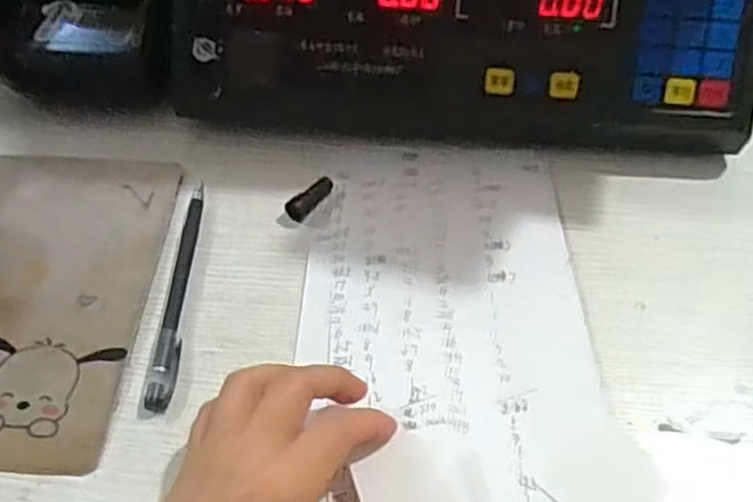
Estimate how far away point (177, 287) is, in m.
0.388
